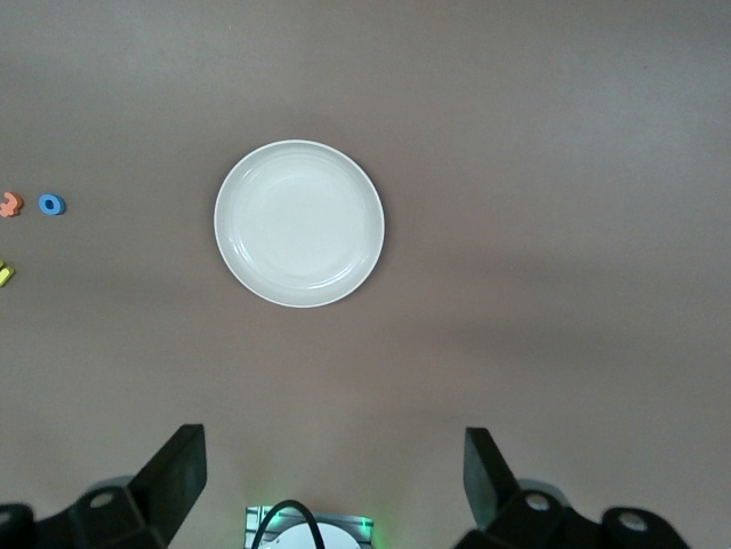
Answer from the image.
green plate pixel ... green plate not found
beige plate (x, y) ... (298, 222)
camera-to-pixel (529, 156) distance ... 51.8 cm
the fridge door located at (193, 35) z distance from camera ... not in the image
